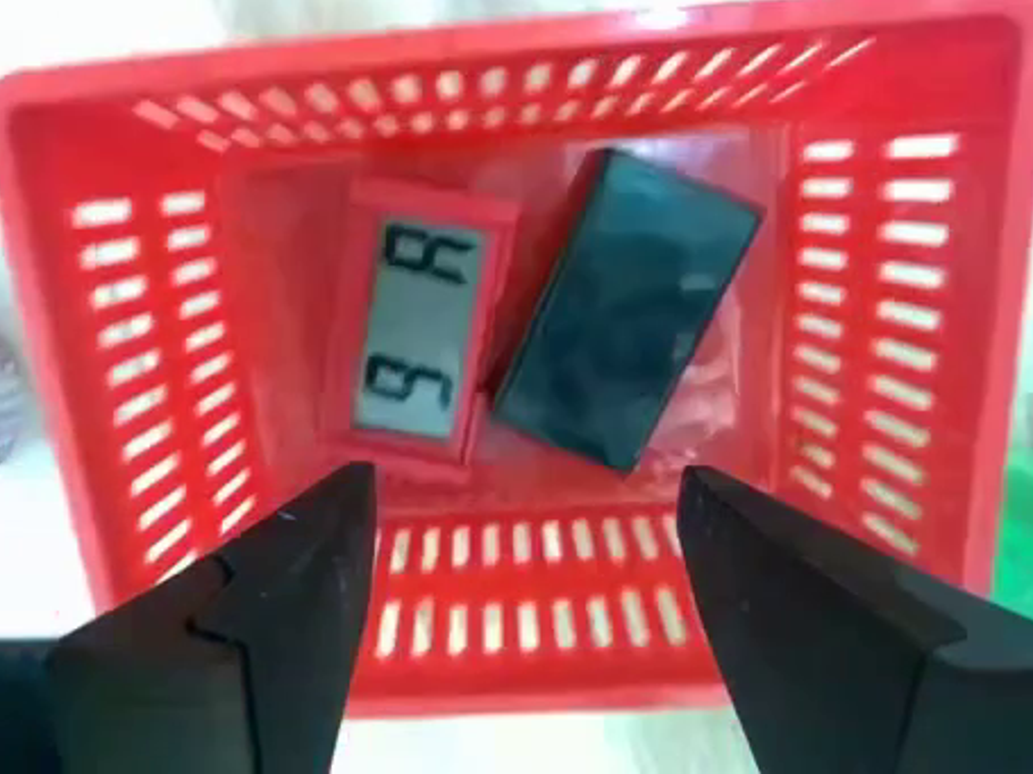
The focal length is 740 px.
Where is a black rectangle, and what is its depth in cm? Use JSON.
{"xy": [648, 264], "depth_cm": 14.6}
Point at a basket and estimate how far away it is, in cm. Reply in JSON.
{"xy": [850, 105], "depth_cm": 13.2}
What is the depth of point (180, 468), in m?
0.150
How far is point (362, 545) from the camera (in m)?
0.095
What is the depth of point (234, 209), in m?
0.163
